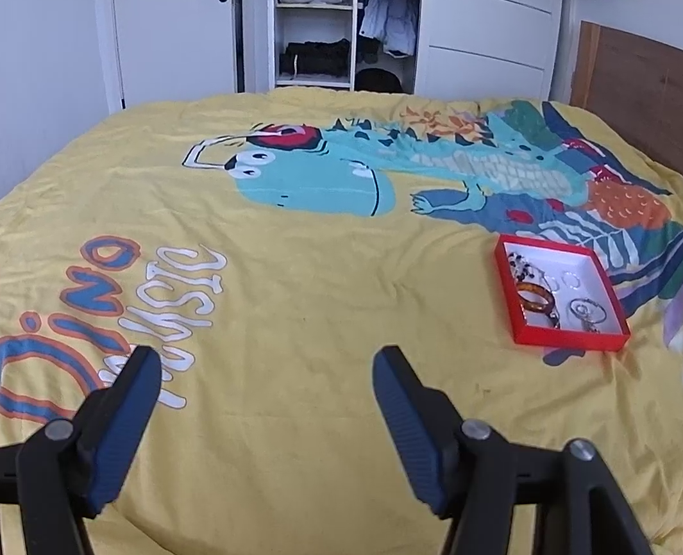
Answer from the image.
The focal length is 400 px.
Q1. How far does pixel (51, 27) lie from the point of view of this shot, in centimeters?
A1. 130.7 cm

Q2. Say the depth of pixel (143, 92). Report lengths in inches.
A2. 79.9 in

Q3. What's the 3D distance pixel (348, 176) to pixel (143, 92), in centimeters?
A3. 196.0 cm

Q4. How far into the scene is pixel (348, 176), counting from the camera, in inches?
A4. 32.1 in

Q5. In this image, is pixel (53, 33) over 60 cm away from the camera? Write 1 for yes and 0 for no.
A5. 1

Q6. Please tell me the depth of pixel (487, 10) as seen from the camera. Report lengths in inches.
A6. 55.2 in

